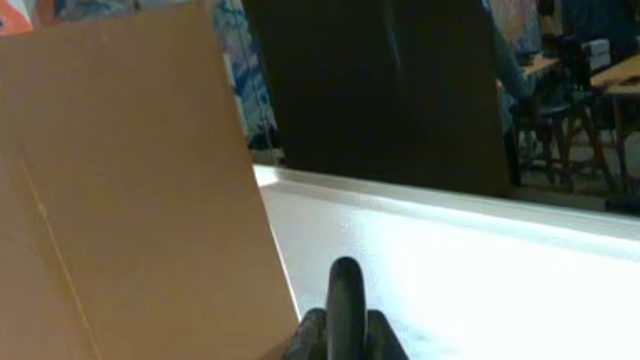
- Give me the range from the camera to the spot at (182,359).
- About 44.8 inches.
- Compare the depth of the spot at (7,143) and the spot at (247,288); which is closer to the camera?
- the spot at (7,143)
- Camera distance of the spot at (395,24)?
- About 55.4 inches.
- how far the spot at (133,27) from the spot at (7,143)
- Close to 11.4 inches.
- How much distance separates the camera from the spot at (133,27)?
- Around 39.3 inches.
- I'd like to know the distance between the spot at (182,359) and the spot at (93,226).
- Looks like 13.2 inches.
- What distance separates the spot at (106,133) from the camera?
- 39.1 inches from the camera.
